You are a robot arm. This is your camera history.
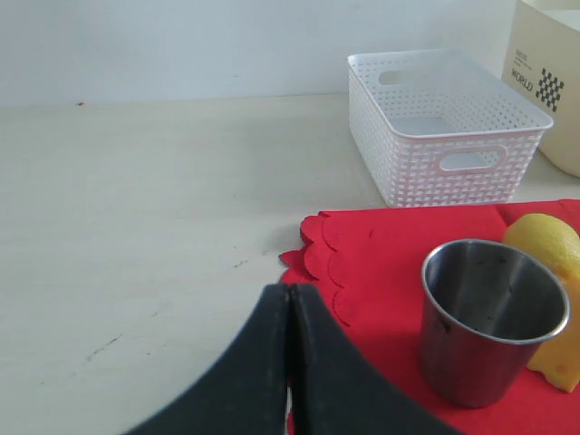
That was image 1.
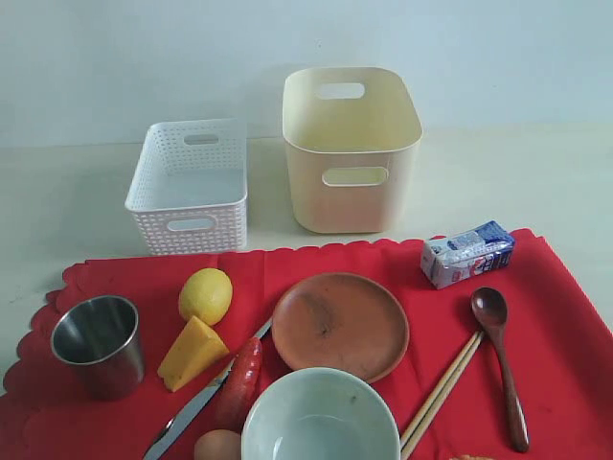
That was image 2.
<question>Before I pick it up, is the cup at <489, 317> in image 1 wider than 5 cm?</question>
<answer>Yes.</answer>
